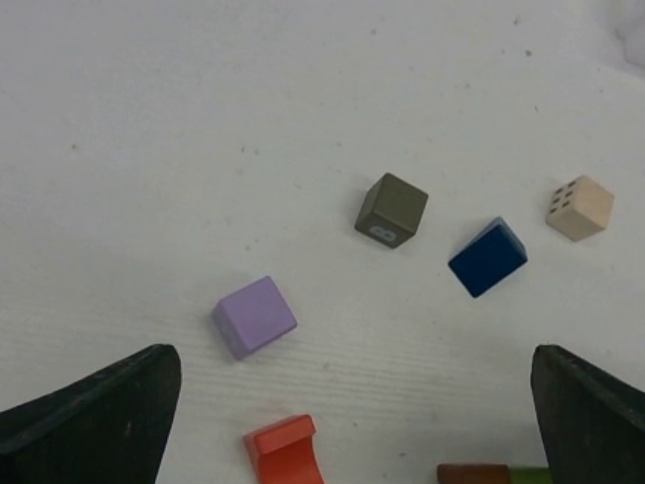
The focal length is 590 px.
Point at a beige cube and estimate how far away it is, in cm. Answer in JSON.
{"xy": [579, 207], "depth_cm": 38.7}
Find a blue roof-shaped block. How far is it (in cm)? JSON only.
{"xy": [487, 257], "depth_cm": 36.5}
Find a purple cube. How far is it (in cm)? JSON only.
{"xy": [256, 315], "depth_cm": 28.6}
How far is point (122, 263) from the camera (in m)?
0.296
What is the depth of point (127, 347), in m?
0.287
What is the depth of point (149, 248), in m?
0.303
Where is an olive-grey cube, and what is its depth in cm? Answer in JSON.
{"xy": [391, 207], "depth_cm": 33.3}
